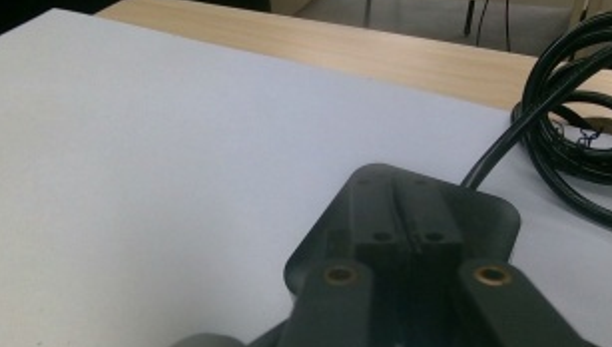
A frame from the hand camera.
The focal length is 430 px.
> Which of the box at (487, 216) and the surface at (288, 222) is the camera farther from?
surface at (288, 222)
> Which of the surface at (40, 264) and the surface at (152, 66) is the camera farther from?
surface at (152, 66)
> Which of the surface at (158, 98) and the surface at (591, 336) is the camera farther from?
surface at (158, 98)
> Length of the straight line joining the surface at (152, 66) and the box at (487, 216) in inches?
12.4
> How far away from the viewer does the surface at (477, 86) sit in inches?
12.1
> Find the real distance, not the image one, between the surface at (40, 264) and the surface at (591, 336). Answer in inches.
10.0
